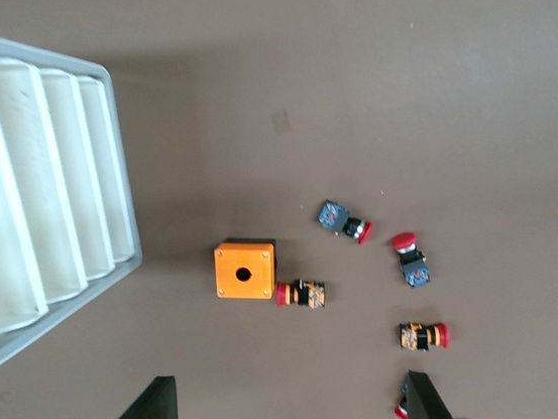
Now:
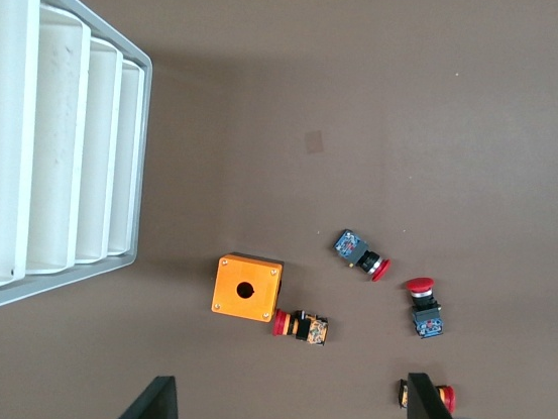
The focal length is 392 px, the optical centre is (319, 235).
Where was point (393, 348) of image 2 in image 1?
[388, 299]
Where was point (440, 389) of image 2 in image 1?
[435, 327]
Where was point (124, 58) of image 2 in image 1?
[78, 77]
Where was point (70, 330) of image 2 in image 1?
[101, 328]
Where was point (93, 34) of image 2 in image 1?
[41, 68]
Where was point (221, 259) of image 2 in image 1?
[216, 251]
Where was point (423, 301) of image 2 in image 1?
[408, 255]
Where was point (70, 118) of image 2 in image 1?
[45, 158]
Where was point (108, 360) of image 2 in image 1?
[141, 348]
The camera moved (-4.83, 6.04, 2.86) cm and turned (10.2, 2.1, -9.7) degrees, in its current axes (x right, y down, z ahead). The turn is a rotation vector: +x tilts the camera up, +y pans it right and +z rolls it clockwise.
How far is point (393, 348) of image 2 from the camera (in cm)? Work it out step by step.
In image 1: (388, 299)
Lens distortion: small
With the camera's turn undone = (388, 299) rotated by (-10.2, -2.1, 9.7) degrees = (358, 383)
Shift in x = 358 - 393 = -35 px
Pixels from centre = 358 - 319 = 39 px
Depth = (focal length · move right - pixels from centre · move ahead) / shift = (392 · (-4.83) - 39 · 2.86) / (-35) = (-1893.36 - 111.54) / (-35) = -2004.9 / (-35) = 57.3 cm
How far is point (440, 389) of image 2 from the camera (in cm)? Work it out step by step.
In image 1: (435, 327)
Lens distortion: small
With the camera's turn undone = (435, 327) rotated by (-10.2, -2.1, 9.7) degrees = (402, 422)
Shift in x = 402 - 440 = -38 px
Pixels from centre = 402 - 319 = 83 px
Depth = (focal length · move right - pixels from centre · move ahead) / shift = (392 · (-4.83) - 83 · 2.86) / (-38) = (-1893.36 - 237.38) / (-38) = -2130.74 / (-38) = 56.1 cm
